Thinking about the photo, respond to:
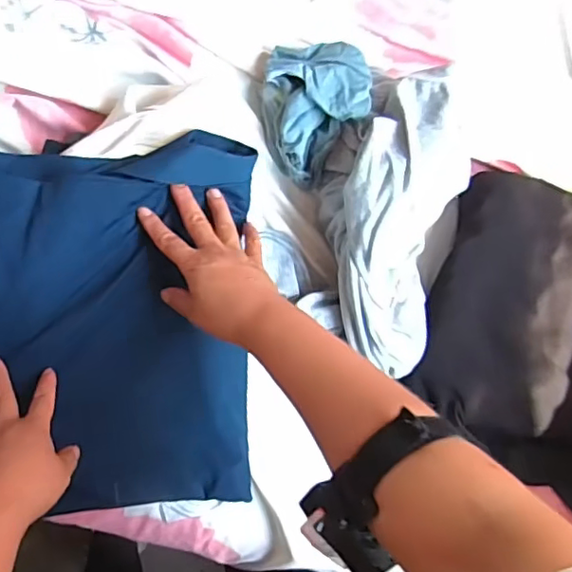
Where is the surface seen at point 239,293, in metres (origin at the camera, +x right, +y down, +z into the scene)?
(-0.038, 0.007, 0.443)

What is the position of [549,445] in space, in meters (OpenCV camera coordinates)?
(0.313, 0.195, 0.727)

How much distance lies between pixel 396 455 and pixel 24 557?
0.981m

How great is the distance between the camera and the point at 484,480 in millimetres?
313

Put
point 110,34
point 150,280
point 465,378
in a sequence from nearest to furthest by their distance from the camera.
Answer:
point 150,280 → point 110,34 → point 465,378

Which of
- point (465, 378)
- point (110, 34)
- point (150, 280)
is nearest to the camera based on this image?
point (150, 280)

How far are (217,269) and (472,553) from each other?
266 millimetres

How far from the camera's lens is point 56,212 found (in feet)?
1.545

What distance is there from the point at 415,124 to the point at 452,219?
174 mm

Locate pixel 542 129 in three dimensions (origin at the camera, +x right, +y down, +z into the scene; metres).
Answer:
(0.302, -0.186, 0.748)

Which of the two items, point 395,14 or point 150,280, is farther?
point 395,14

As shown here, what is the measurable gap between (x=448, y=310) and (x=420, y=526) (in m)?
0.377

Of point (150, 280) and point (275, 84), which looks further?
point (275, 84)

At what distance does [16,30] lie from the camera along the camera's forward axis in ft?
1.820

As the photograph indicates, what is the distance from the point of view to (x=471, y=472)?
1.037 ft

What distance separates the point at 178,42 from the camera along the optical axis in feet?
1.914

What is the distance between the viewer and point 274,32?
63.6cm

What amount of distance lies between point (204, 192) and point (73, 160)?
0.122m

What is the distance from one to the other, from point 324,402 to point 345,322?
216 mm

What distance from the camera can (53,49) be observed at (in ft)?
1.881

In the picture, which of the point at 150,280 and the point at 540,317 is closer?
the point at 150,280

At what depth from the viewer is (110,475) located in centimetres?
52.5

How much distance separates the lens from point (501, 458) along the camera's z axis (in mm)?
708
